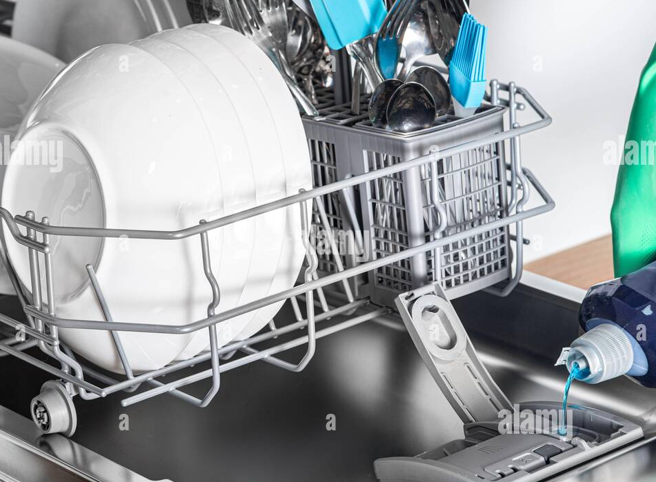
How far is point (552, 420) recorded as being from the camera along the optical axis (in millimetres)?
686

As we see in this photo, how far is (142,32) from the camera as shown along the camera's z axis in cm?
96

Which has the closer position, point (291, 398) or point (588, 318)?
point (588, 318)

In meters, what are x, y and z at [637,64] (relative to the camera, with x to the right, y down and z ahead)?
(0.46, -0.26, 1.58)

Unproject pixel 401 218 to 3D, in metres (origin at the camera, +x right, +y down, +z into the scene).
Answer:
(0.05, -0.02, 0.77)

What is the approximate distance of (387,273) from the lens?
81cm

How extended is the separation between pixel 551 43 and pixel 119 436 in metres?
0.91

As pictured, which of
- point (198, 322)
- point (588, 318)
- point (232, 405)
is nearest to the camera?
point (198, 322)

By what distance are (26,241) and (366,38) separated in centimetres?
31

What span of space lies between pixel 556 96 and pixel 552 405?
87cm

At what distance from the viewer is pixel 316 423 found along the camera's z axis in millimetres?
794

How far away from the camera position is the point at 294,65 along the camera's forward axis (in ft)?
2.88

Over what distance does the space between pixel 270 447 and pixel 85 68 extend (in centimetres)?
29

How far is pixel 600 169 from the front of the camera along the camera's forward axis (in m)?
1.59

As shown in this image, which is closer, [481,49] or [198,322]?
[198,322]

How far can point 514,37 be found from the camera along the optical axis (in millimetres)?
1405

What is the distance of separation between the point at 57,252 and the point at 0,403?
0.20 meters

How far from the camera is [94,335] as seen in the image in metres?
0.66

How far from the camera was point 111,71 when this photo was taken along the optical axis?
26.4 inches

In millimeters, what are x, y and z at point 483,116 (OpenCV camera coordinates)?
(110, -88, 763)

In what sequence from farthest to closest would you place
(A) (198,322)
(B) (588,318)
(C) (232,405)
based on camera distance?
(C) (232,405), (B) (588,318), (A) (198,322)

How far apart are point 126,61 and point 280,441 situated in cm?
29
